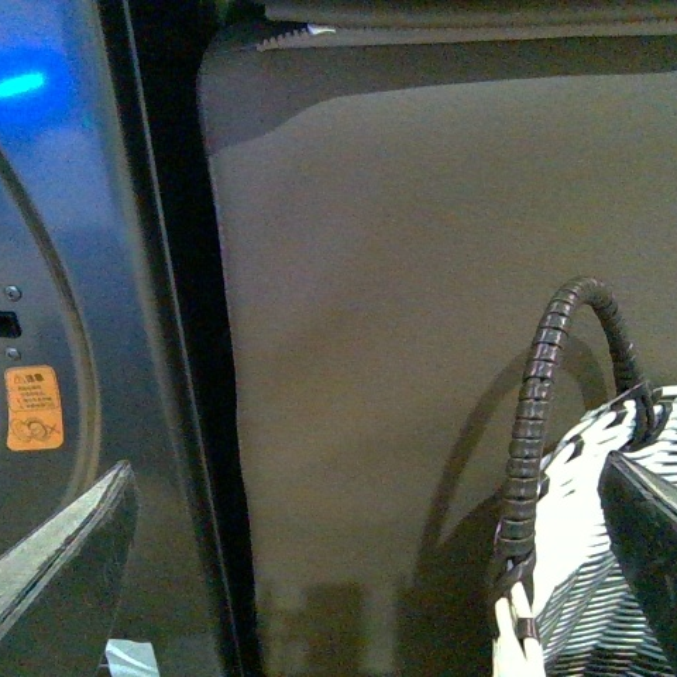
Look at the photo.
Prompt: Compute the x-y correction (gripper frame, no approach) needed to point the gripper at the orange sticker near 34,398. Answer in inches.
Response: left 6.8 in, down 5.0 in

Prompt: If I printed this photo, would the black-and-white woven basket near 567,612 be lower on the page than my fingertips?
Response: yes

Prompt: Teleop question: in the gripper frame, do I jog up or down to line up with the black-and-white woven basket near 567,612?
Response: down

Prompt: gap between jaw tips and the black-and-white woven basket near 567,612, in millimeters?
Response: 397 mm

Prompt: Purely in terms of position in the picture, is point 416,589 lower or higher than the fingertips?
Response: lower

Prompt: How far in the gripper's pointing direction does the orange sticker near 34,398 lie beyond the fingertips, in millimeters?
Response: 198 mm

